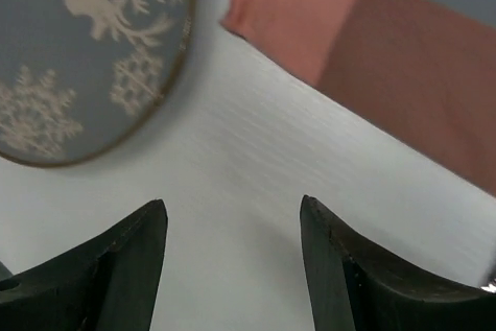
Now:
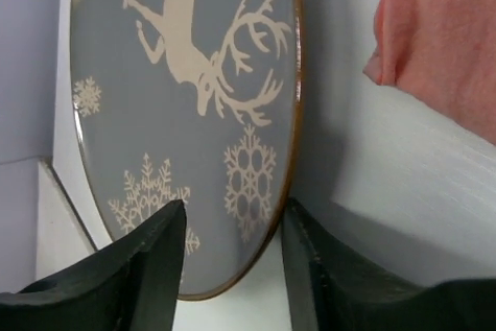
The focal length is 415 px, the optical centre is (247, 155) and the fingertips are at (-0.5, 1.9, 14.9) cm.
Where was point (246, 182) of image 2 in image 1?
[134, 80]
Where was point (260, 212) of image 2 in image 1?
[145, 97]
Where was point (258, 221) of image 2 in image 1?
[142, 102]
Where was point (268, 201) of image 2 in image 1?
[153, 89]
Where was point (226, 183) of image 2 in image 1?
[113, 83]
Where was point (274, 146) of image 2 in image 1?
[162, 58]
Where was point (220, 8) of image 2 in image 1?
out of view
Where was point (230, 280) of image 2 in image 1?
[102, 146]
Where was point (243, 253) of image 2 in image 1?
[128, 122]
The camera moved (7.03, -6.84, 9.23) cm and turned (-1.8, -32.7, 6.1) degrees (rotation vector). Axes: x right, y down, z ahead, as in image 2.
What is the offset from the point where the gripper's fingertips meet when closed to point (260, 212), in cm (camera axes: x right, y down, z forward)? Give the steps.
In image 1: (145, 97)
Lens distortion: small
With the camera's turn undone = (145, 97) rotated by (1.8, 32.7, -6.1) degrees = (382, 80)
Disparity in y = 80 - 212 = -132 px
Pixels from centre = 80 - 155 = -75 px
Depth = (focal length × move down - pixels from centre × move ahead) / disparity = (415 × (-6.84) - (-75) × 9.23) / (-132) = (-2838.6 - (-692.25)) / (-132) = -2146.35 / (-132) = 16.3 cm
Right of the camera = (x - centre x) × depth / focal length = (260 - 247) × 16.3 / 415 = 0.5 cm
Down from the camera = (y - centre y) × depth / focal length = (212 - 155) × 16.3 / 415 = 2.2 cm
Offset = (right, down, depth) - fingertips = (0.5, 2.2, 16.3) - (-0.5, 1.9, 14.9) = (1.0, 0.3, 1.4) cm
Between the fingers? maybe
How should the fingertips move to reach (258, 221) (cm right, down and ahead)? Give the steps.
In image 1: (142, 102)
Lens distortion: small
With the camera's turn undone = (142, 102) rotated by (1.8, 32.7, -6.1) degrees = (379, 86)
Disparity in y = 86 - 221 = -135 px
Pixels from centre = 86 - 155 = -69 px
Depth = (focal length × move down - pixels from centre × move ahead) / disparity = (415 × (-6.84) - (-69) × 9.23) / (-135) = (-2838.6 - (-636.87)) / (-135) = -2201.73 / (-135) = 16.3 cm
Right of the camera = (x - centre x) × depth / focal length = (258 - 247) × 16.3 / 415 = 0.4 cm
Down from the camera = (y - centre y) × depth / focal length = (221 - 155) × 16.3 / 415 = 2.6 cm
Offset = (right, down, depth) - fingertips = (0.4, 2.6, 16.3) - (-0.5, 1.9, 14.9) = (0.9, 0.7, 1.4) cm
Between the fingers? maybe
